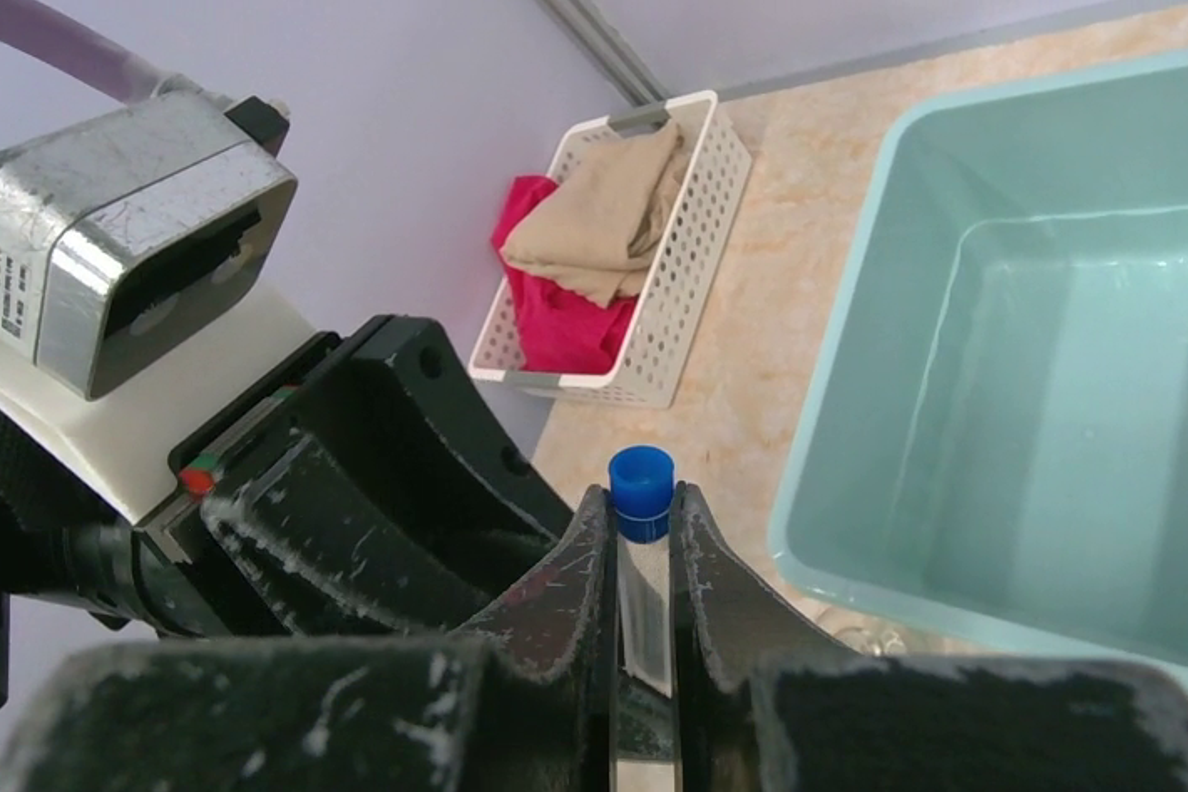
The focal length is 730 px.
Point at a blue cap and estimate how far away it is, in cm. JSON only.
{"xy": [643, 468], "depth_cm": 13.5}
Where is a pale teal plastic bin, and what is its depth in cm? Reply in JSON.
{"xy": [1063, 484], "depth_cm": 42.4}
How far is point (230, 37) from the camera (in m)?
0.54
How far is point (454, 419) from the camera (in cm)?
17.3
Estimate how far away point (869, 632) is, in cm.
45.6
